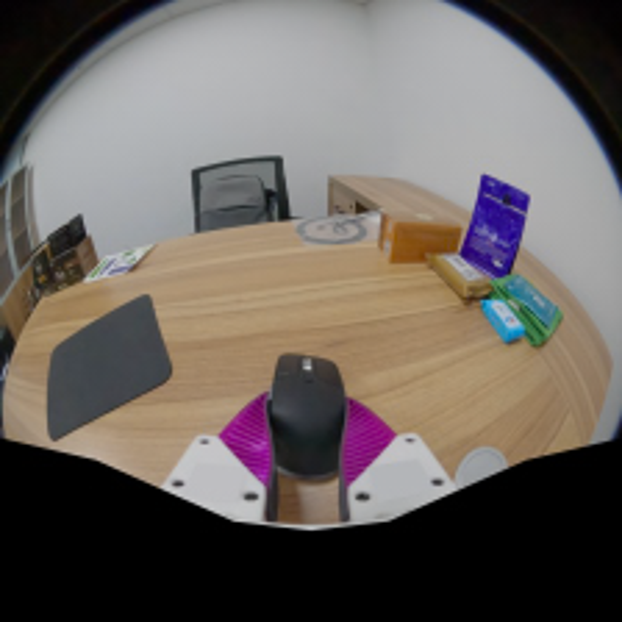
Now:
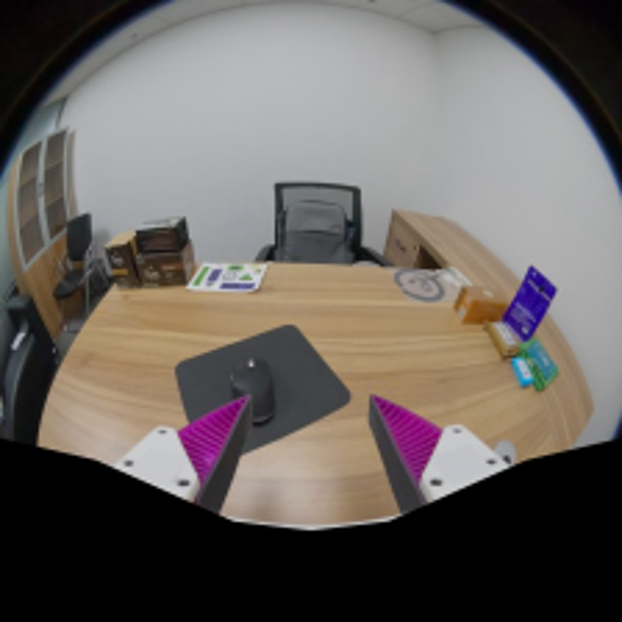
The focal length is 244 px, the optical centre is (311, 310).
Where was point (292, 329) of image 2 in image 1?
[146, 299]
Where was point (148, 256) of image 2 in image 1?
[56, 258]
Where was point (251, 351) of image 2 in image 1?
[100, 328]
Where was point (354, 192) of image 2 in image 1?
[276, 162]
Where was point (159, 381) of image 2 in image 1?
[42, 367]
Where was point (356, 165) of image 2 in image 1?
[289, 141]
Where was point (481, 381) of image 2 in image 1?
[423, 340]
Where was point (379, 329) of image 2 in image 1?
[248, 282]
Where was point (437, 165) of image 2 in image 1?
[378, 127]
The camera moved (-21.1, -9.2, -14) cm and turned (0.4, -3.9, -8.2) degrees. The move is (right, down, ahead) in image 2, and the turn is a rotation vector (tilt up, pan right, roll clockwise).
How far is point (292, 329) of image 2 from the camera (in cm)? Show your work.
Same point in image 1: (146, 299)
Lens distortion: too large to triangulate
Depth ≈ 49.1 cm
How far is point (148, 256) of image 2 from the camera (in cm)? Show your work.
Same point in image 1: (56, 258)
Lens distortion: too large to triangulate
Depth ≈ 51.2 cm
